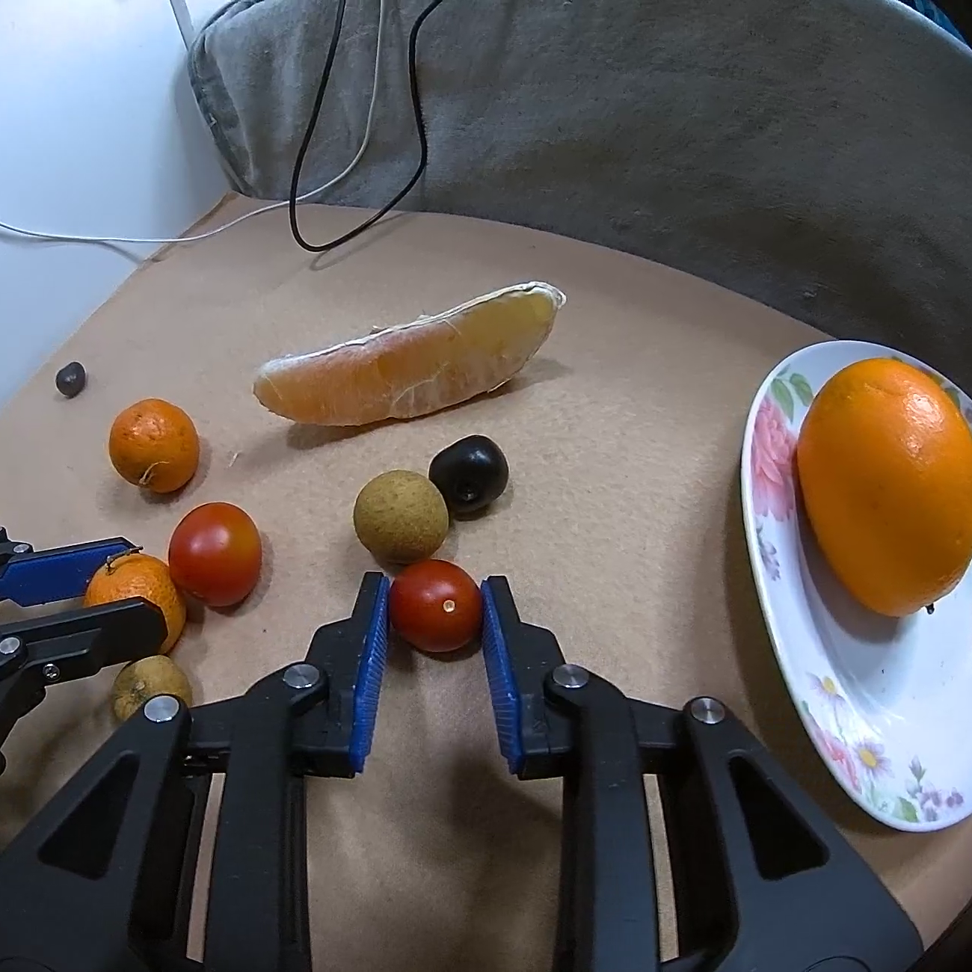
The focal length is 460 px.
Give the pixel coordinates of a dull olive-brown longan. (x=400, y=517)
Where in the image do you see a shiny near-black fruit, and how far from the camera (in cm)? (x=470, y=475), 13.3 centimeters
Check the length of the pale orange peeled citrus segment located at (x=404, y=374). 10.3 centimeters
Give a pixel on a small tomato, and its distance along the optical axis in cm. (x=435, y=606), 10.8 centimeters
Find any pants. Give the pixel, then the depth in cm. I don't see the pants anywhere in the frame.
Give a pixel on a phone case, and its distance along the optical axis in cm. I don't see a phone case.
